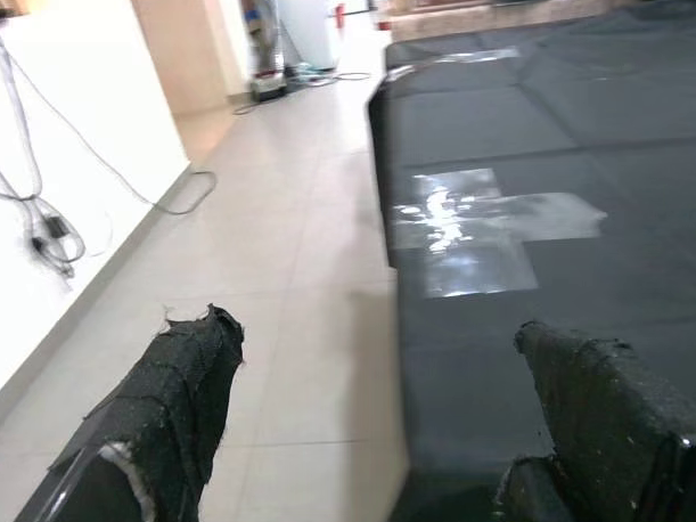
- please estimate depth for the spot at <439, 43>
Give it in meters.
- 0.759 meters
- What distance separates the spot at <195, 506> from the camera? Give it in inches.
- 3.0 inches
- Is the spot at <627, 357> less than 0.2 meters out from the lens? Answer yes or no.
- yes
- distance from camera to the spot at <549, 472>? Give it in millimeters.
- 83 millimeters
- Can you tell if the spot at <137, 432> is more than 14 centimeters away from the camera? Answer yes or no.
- no
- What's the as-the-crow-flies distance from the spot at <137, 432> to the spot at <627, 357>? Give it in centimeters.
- 7.6 centimeters
